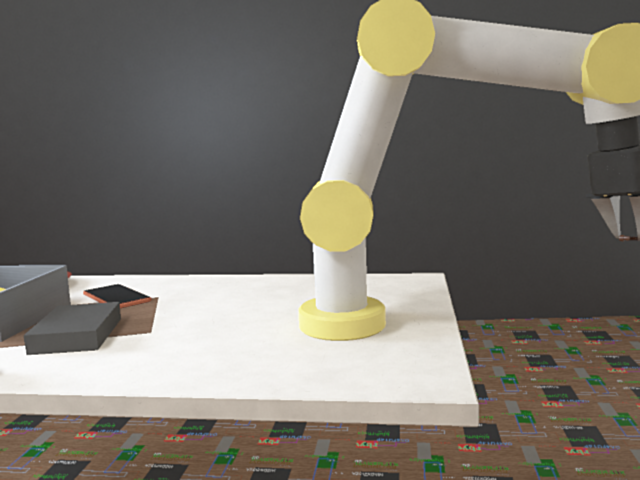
foreground pick, the phone at 117,295 vs the box at 73,329: The box
viewer distance to the spot at pixel 67,97: 338.8 cm
the spot at pixel 14,124 camera depth: 342.5 cm
deeper object, the spot at pixel 564,348 vs the spot at pixel 46,373: The spot at pixel 564,348
the spot at pixel 332,319 distance from lens: 87.3 cm
lens-to-spot at pixel 27,312 distance: 99.9 cm
estimated depth of the spot at pixel 438,261: 348.8 cm
